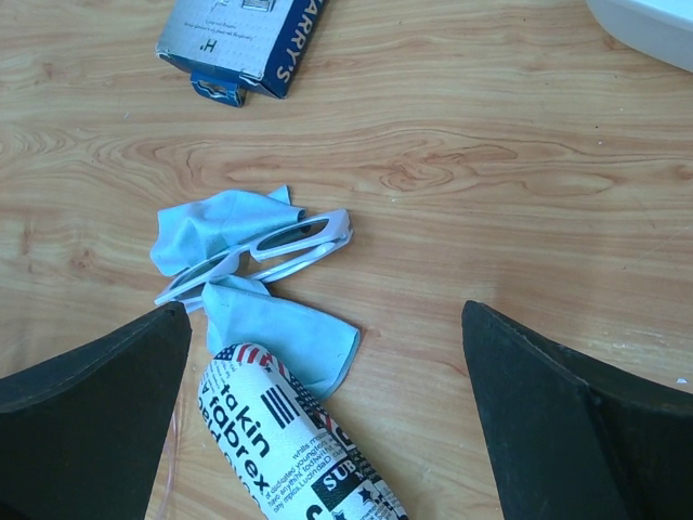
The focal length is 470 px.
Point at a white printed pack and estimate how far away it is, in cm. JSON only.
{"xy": [309, 477], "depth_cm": 24.6}
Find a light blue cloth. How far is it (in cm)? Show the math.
Pixel: (312, 340)
Edges: (204, 304), (348, 366)
Span in the image = √((348 - 204)² + (366 - 304)²) = 157 px
Physical span ≈ 10.1 cm
Depth = focal length × physical span / span in the image = 470 × 10.1 / 157 = 30.2 cm
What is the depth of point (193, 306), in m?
0.321
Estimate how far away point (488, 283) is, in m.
0.263
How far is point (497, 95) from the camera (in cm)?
27.9
